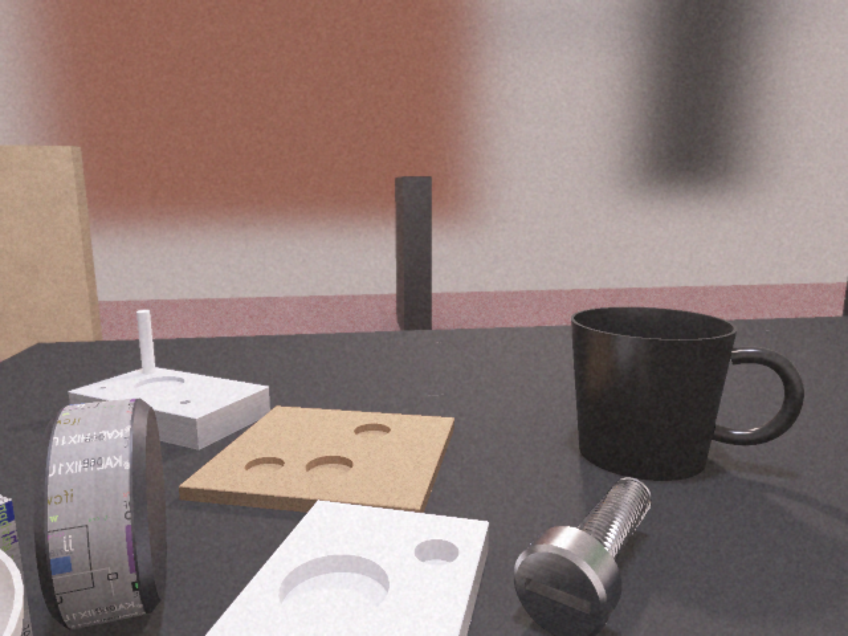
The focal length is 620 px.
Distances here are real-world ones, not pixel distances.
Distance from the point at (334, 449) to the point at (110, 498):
18.1 centimetres
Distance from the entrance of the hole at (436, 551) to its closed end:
1.0 centimetres
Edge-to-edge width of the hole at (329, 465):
2.8 centimetres
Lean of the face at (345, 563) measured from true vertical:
0°
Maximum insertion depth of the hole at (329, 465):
0.5 centimetres
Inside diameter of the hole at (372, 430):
2.5 centimetres
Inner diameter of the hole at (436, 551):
2.0 centimetres
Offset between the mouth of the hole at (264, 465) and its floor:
0.4 centimetres
